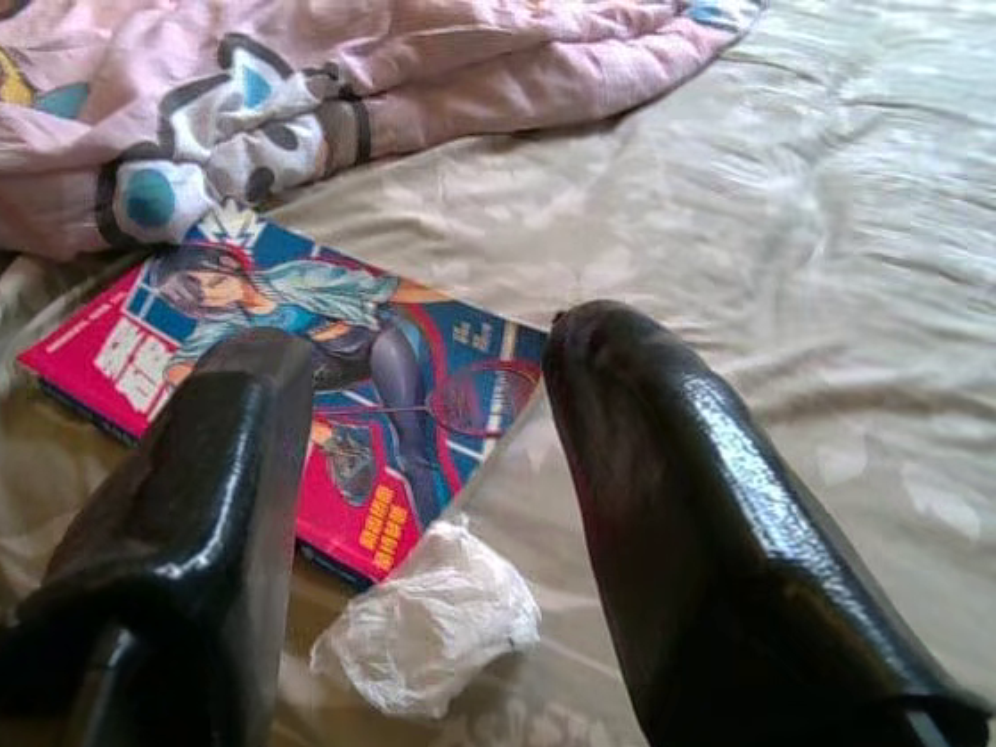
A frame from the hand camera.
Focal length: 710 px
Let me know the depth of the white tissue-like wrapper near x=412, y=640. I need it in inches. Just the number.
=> 10.0
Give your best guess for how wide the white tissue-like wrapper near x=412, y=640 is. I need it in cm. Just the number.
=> 4.5
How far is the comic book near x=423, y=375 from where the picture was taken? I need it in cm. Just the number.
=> 33.7
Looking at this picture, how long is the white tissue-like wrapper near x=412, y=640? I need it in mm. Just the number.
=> 74
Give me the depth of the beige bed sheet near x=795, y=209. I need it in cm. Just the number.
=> 46.4
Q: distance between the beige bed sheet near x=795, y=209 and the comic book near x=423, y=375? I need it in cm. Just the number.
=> 30.1
